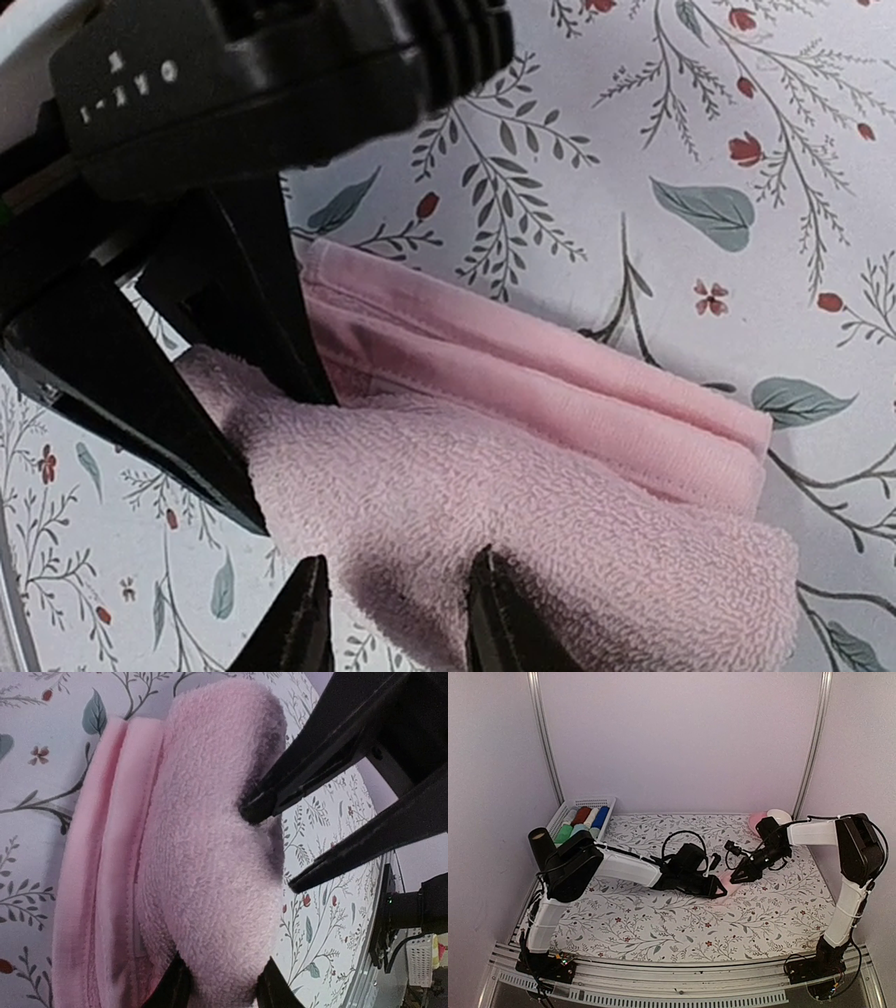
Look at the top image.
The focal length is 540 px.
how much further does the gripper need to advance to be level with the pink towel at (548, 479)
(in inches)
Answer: 0.3 in
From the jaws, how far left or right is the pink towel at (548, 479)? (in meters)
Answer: right by 0.028 m
